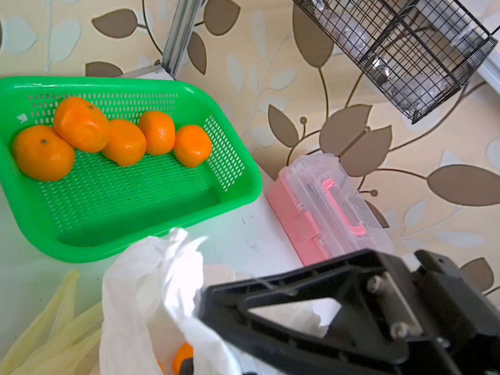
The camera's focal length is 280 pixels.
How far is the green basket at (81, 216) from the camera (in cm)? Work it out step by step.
Physical span ≈ 37.5 cm
Edge pixels: (2, 187), (217, 105)
Apparent span = √((217 - 2)² + (187 - 105)²) = 230 px
Depth = focal length · physical span / apparent span = 280 · 37.5 / 230 = 45.7 cm
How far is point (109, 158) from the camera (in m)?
0.490
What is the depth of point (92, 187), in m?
0.454
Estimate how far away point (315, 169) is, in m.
0.585
